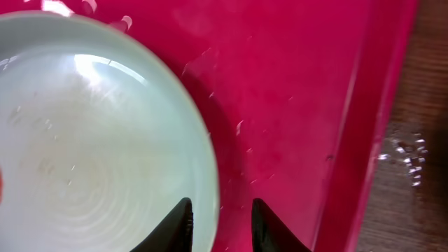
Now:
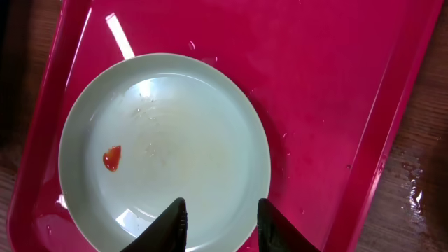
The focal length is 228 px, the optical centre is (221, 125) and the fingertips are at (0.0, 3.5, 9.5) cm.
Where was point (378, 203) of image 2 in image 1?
[371, 200]
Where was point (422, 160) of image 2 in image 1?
[423, 137]
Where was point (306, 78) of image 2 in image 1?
[261, 40]
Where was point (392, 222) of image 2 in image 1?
[390, 223]
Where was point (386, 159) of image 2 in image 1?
[380, 142]
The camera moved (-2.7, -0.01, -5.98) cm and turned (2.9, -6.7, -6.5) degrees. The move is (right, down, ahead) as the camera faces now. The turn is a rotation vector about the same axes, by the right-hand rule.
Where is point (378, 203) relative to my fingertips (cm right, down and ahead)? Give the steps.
In image 1: (371, 200)
Lens distortion: small
With the camera's turn undone = (371, 200) rotated by (-2.9, 6.7, 6.5) degrees = (405, 241)
Disparity in y = 241 - 203 = 38 px
Pixels from centre = 241 - 125 = 116 px
Depth = (focal length * move down - pixels from centre * move ahead) / disparity = (228 * (-0.01) - 116 * (-5.98)) / 38 = (-2.28 - (-693.68)) / 38 = 691.4 / 38 = 18.2 cm
Right of the camera ~ 12.7 cm
Down from the camera ~ 6.3 cm
From the fingertips = (right, down, depth) - fingertips = (12.7, 6.3, 18.2) - (0.0, 3.5, 9.5) = (12.7, 2.8, 8.7) cm
Between the fingers? no
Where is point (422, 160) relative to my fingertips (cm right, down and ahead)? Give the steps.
In image 1: (423, 137)
Lens distortion: small
With the camera's turn undone = (423, 137) rotated by (-2.9, 6.7, 6.5) degrees = (474, 178)
Disparity in x = 474 - 422 = 52 px
Pixels from centre = 474 - 221 = 253 px
Depth = (focal length * move right - pixels from centre * move ahead) / disparity = (228 * (-2.7) - 253 * (-5.98)) / 52 = (-615.6 - (-1512.94)) / 52 = 897.34 / 52 = 17.3 cm
Right of the camera ~ 15.4 cm
Down from the camera ~ 2.7 cm
From the fingertips = (right, down, depth) - fingertips = (15.4, 2.7, 17.3) - (0.0, 3.5, 9.5) = (15.4, -0.8, 7.8) cm
Between the fingers? no
